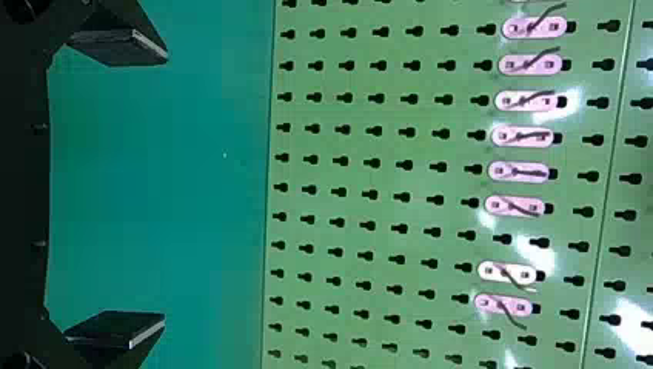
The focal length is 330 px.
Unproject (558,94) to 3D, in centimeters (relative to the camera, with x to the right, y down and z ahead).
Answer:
(32.2, -13.0, 46.1)

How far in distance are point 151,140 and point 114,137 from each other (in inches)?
1.53

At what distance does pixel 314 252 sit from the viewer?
1.844 feet

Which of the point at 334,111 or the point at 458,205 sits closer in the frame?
the point at 458,205

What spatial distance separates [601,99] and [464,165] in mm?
200

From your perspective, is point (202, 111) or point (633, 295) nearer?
point (202, 111)

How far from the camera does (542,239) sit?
48.8 cm

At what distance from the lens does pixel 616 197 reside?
0.45 m

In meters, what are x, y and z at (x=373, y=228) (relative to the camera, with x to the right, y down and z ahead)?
(0.074, 0.067, 0.545)

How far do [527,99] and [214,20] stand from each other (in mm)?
427

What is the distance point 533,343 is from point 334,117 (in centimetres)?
46.2

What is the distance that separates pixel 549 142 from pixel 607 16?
0.586ft

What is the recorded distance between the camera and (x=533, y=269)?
483 mm

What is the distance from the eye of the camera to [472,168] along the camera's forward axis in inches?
19.98

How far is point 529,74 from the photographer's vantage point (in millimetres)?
467

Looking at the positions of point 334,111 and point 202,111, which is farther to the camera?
point 334,111

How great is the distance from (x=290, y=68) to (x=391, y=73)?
173mm

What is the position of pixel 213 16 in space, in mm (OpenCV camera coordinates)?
(-146, -218, 420)

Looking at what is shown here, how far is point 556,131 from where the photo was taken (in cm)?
46.3

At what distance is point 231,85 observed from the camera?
0.46 metres

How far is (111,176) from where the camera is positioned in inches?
15.39
